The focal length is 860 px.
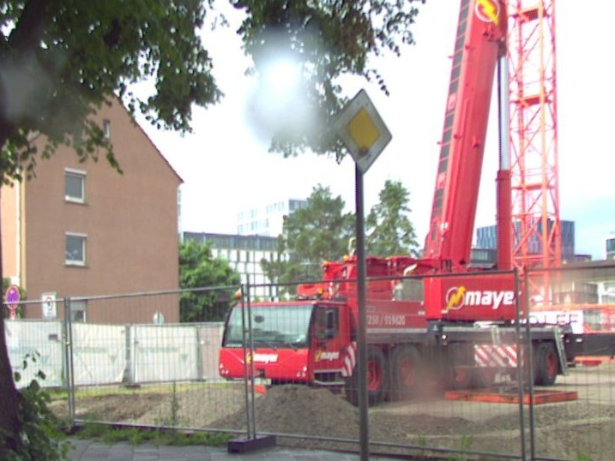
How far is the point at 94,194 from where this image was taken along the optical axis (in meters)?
37.9

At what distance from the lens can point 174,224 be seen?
4208 cm

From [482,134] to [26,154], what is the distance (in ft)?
70.9

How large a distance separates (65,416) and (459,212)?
21185 millimetres

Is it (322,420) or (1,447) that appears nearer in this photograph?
(1,447)

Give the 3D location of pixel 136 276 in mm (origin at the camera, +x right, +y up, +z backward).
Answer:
(-8049, -2080, -39622)

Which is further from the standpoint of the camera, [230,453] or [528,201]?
[528,201]

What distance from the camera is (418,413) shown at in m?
18.0

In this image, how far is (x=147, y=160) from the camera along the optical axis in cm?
4103

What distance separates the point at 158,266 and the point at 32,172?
32.1 m

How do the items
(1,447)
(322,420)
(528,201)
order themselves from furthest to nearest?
(528,201) → (322,420) → (1,447)

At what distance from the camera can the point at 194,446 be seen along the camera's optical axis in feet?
35.6

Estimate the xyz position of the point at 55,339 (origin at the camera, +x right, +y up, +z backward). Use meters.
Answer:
(-3.81, -1.58, -12.49)

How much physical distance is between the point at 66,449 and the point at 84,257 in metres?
29.9

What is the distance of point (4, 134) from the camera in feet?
25.2

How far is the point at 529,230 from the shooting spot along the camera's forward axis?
48.0 meters

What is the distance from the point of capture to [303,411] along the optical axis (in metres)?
14.8

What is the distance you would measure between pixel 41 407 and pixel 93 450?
102 inches

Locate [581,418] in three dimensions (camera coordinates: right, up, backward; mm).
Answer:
(5928, -4032, -19238)

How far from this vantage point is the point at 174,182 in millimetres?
42397

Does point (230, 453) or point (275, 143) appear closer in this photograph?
point (230, 453)

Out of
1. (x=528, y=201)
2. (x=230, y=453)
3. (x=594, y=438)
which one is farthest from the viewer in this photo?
(x=528, y=201)

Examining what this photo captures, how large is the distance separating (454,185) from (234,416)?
14.8 metres
